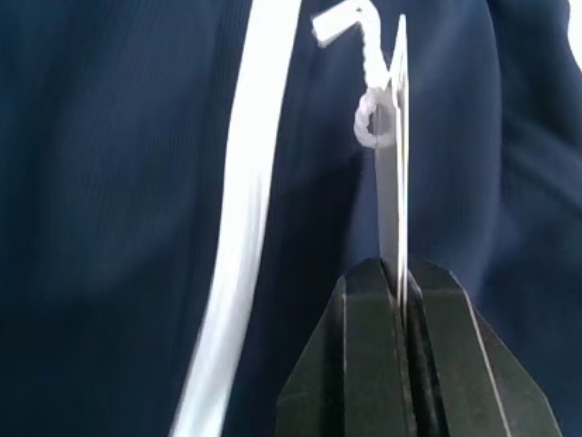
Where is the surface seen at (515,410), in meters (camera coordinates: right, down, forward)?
(0.025, 0.022, 0.061)

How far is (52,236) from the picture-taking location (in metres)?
0.093

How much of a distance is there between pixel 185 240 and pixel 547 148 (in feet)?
0.440

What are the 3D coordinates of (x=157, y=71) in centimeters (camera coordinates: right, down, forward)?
(-2.4, -2.6, 10.1)

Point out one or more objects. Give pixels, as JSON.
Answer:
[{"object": "paper tag", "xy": [391, 169]}]

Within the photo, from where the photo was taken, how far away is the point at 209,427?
0.349 feet

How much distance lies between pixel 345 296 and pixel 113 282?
1.71 inches

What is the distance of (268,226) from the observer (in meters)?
0.120

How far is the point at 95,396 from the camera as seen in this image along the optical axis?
0.316 ft

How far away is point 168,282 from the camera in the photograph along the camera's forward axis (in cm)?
10.4

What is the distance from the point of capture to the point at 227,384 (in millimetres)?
109

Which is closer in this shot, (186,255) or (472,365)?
(472,365)

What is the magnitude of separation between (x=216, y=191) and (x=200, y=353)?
3.1cm

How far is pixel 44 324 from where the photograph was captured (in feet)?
0.307

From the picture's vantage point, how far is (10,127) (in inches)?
3.61

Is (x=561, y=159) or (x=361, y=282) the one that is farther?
(x=561, y=159)

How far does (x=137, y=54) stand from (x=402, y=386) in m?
0.072
